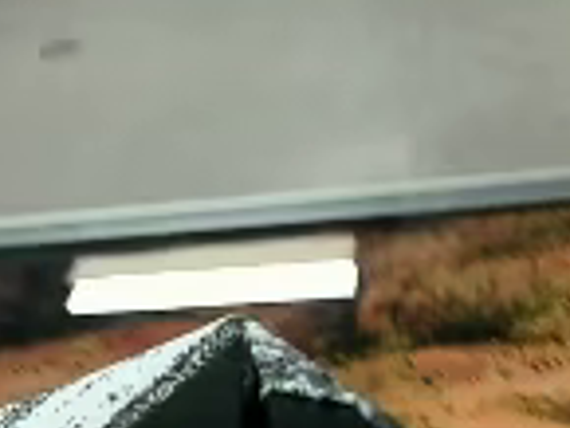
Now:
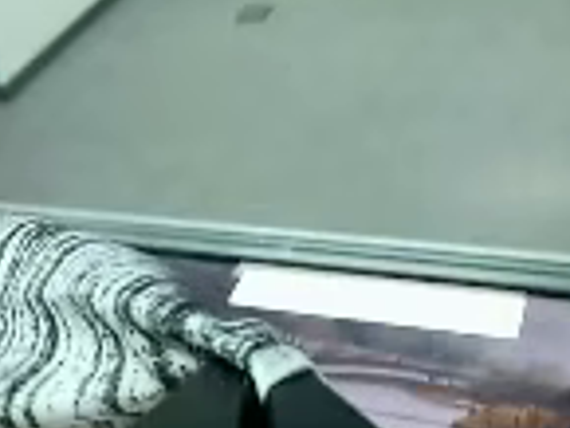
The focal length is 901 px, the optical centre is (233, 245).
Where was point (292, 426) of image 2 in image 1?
on the gripper
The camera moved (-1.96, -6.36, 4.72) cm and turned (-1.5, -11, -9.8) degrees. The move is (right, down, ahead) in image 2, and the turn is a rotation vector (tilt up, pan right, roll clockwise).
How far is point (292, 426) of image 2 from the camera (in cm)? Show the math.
Match in image 1: it moves with the camera, so can't triangulate
Depth ≈ 10.6 cm
